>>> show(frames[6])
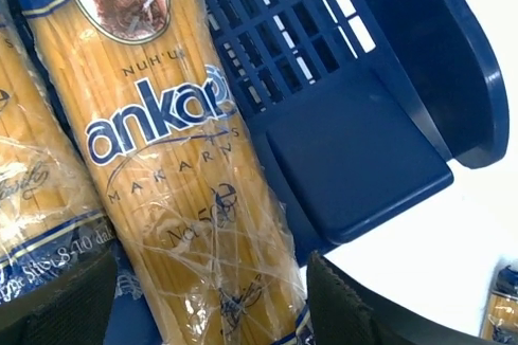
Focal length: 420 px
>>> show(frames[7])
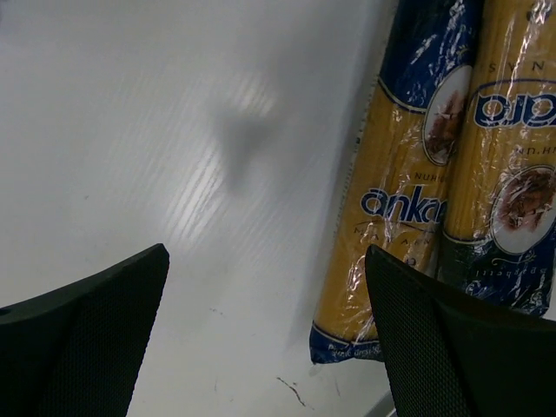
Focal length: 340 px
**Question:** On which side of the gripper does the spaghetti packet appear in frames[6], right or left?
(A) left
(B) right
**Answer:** A

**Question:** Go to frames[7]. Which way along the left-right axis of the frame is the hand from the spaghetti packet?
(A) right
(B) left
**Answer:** B

